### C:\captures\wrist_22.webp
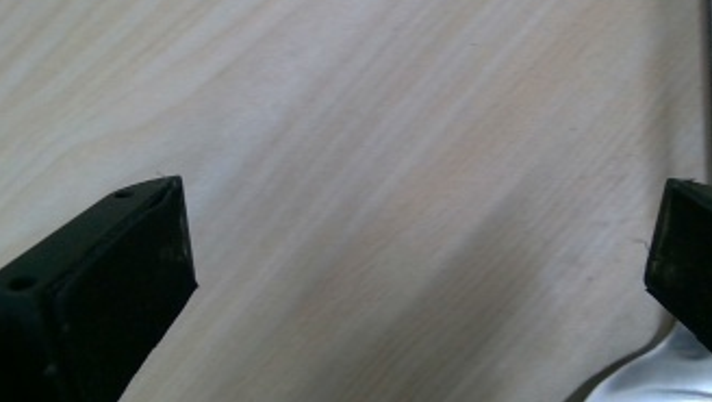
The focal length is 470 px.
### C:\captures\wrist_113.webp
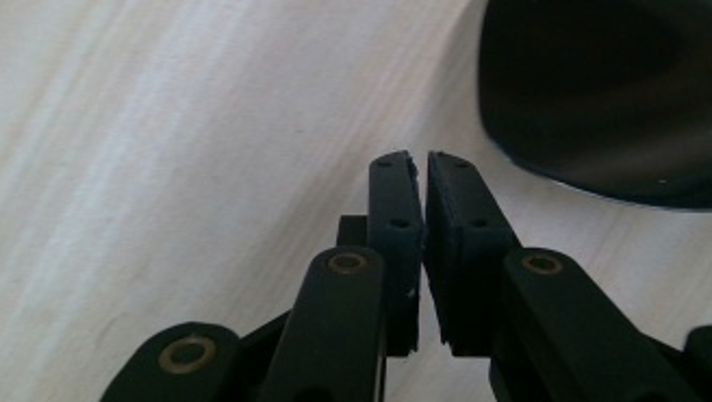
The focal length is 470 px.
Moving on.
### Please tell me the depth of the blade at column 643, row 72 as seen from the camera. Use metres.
0.111 m

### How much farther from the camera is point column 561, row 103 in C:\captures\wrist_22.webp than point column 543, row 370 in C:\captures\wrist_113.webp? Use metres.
0.077 m

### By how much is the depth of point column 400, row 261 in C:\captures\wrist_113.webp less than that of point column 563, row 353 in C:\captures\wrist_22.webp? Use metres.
0.047 m

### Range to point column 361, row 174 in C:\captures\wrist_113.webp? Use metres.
0.129 m

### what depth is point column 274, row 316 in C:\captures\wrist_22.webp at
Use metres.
0.134 m

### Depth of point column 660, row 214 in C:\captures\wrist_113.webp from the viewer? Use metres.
0.127 m

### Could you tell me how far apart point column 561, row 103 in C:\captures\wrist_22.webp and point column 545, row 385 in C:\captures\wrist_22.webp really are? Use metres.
0.082 m

